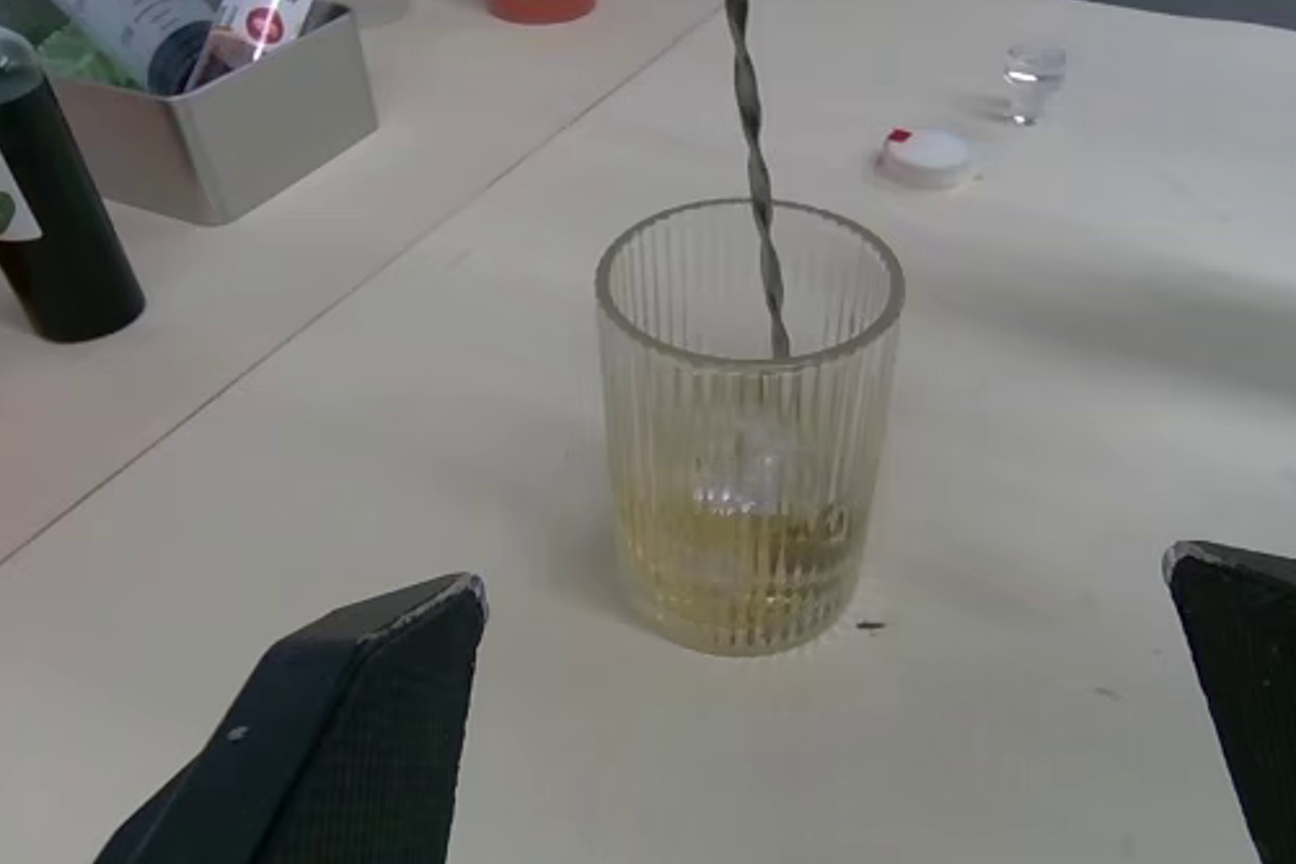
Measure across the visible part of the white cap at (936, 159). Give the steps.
Real size ≈ 3.9 cm
Endpoints: (880, 159), (971, 159)
Size in the image = 971 - 880 = 91 px
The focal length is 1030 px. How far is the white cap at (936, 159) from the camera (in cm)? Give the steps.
Distance = focal length · real size / size in the image = 1030 · 3.9 / 91 = 44.1 cm
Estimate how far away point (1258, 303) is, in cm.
38.0
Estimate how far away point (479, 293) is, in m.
0.383
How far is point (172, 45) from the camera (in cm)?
44.4
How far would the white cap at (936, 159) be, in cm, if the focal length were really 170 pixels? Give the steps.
Distance = focal length · real size / size in the image = 170 · 3.9 / 91 = 7.3 cm
